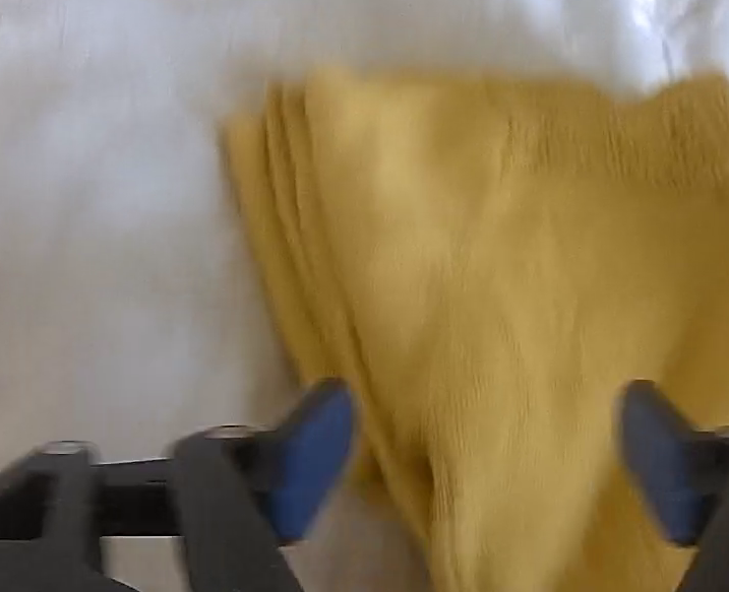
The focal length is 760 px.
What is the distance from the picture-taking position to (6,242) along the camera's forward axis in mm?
238

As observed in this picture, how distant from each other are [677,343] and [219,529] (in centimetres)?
18.7

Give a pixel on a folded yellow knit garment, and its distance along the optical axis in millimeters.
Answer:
(539,299), 224 millimeters

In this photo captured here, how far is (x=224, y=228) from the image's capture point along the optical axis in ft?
0.84

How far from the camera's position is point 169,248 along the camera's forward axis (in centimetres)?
24.8

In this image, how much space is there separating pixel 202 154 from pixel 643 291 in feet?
0.54

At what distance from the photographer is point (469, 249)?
22.8 centimetres

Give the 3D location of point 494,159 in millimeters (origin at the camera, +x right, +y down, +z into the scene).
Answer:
(44, -47, 256)

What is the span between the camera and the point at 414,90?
0.27 meters

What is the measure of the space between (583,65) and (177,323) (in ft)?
0.81

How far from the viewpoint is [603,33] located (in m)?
0.39

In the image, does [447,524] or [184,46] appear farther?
[184,46]

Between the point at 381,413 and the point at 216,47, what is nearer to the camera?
the point at 381,413

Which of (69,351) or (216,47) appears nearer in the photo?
(69,351)

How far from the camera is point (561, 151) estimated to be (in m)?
0.26

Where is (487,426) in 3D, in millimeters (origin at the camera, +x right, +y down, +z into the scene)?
(32, 35, 196)

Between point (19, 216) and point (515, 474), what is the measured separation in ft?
0.60

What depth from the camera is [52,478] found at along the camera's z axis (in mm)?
93
